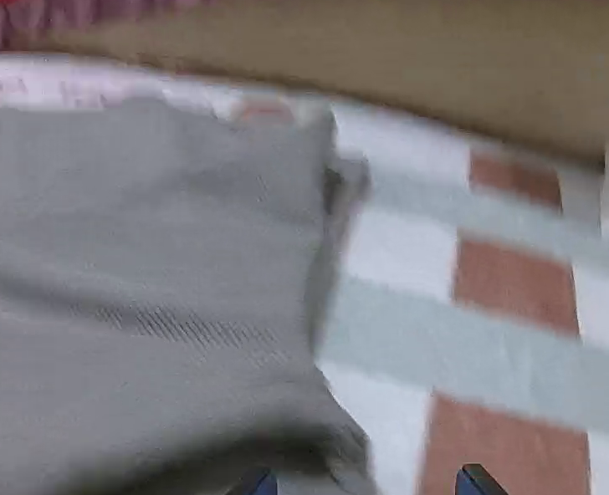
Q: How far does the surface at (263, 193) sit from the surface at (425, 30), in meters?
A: 0.219 metres
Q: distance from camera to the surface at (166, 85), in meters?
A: 0.515 metres
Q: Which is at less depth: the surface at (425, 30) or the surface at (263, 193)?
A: The surface at (263, 193)
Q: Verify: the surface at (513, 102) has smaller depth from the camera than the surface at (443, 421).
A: No
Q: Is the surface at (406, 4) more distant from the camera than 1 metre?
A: No
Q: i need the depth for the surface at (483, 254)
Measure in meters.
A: 0.342 metres
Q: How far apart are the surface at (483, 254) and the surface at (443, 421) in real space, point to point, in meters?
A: 0.130 metres
